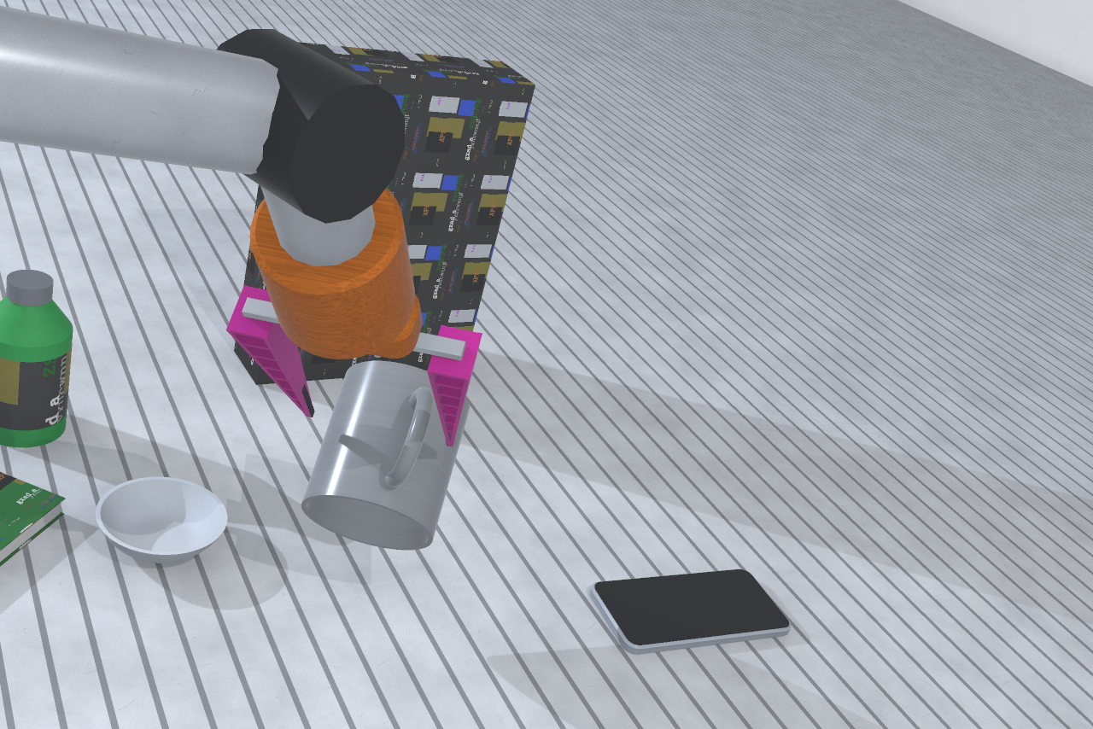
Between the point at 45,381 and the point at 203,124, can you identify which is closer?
the point at 203,124

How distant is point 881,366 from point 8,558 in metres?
0.975

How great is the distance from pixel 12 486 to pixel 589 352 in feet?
1.950

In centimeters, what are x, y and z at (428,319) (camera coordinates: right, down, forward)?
(-10.7, -4.1, 106.9)

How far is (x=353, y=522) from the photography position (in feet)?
2.557

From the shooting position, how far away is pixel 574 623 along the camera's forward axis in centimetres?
84.2

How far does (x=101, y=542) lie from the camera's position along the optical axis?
31.14 inches

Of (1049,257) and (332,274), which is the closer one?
(332,274)

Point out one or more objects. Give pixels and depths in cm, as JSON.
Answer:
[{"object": "bottle", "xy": [32, 361], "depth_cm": 82.5}, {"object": "bowl", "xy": [160, 518], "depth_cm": 82.1}]

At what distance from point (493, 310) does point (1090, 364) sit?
839mm

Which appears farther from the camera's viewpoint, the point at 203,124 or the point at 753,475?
the point at 753,475

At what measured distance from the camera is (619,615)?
2.784 ft

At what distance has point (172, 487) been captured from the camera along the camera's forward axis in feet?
2.720

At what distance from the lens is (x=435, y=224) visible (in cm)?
101.6

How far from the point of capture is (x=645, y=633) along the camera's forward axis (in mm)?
839

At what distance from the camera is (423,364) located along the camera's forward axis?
1.094 metres

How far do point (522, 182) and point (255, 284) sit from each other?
2.266 ft

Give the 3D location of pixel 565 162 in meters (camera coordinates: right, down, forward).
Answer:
(0.028, -0.299, 1.747)
